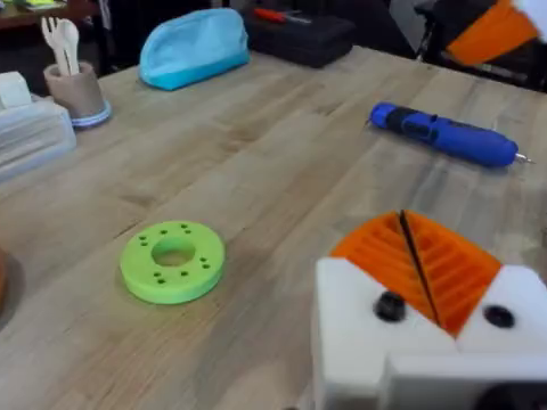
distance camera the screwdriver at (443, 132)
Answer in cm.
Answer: The screwdriver at (443, 132) sits about 55.4 centimeters away.
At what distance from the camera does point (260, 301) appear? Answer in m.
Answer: The camera is 0.354 meters from point (260, 301).
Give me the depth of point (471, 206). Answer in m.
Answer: It's 0.477 meters away.
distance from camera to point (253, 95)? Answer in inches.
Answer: It's about 27.0 inches away.
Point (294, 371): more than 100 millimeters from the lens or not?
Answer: yes
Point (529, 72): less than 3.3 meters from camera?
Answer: yes
